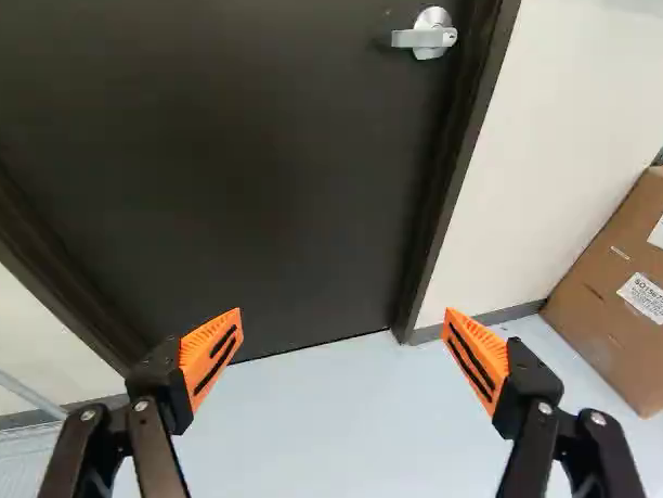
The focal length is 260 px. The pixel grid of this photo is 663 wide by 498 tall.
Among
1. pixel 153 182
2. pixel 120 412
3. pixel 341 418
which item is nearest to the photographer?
pixel 120 412

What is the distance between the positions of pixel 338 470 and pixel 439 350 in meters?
0.54

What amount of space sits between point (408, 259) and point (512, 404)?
2.540ft

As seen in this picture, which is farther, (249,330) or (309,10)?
(249,330)

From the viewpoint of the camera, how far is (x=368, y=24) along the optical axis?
46.6 centimetres

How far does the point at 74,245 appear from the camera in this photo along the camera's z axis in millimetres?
590

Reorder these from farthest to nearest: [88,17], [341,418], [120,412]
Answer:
[341,418] > [88,17] > [120,412]

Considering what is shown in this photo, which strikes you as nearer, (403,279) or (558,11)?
(558,11)

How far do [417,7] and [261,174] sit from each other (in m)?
0.43

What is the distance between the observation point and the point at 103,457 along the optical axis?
10.0 centimetres

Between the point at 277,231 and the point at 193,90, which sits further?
the point at 277,231

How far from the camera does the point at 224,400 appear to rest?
86.1 cm

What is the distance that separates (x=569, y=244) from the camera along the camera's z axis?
906mm

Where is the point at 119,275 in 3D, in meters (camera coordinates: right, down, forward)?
(-0.535, 0.067, 0.664)

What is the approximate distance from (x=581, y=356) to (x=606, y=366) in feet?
0.29

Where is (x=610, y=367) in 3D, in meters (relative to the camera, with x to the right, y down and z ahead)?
(1.004, 0.425, 0.863)

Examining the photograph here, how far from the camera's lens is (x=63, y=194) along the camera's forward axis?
0.53 meters

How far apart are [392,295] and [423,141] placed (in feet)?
1.81

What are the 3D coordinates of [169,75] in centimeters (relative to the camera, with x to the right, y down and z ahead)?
(-27.8, -29.7, 45.7)

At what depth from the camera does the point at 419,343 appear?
3.318ft

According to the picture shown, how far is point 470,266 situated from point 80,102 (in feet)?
3.39

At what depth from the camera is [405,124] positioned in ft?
1.93

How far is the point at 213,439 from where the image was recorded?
0.77 meters
